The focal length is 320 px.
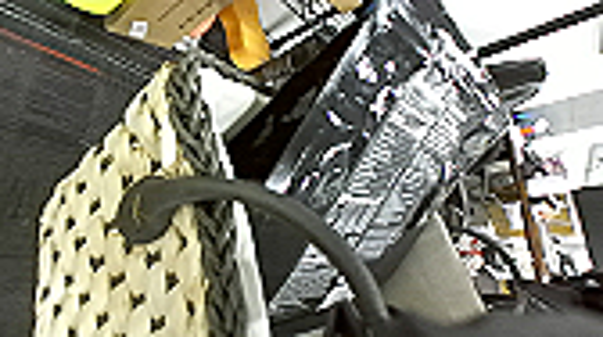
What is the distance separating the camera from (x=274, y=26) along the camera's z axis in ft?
3.75

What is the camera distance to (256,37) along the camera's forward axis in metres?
0.91

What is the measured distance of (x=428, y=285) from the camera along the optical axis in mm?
378

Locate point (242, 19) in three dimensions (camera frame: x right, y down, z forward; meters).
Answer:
(-0.152, -0.435, 0.883)

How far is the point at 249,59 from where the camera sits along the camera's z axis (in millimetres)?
899

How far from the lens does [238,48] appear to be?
0.90 m

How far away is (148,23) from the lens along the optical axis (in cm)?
66.0

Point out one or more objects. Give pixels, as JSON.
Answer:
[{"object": "glossy black package", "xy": [385, 152]}, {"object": "beige woven basket", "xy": [134, 259]}]

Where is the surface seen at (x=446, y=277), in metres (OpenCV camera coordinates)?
(0.176, 0.118, 0.377)

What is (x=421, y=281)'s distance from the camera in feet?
1.25

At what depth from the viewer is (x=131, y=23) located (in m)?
0.65
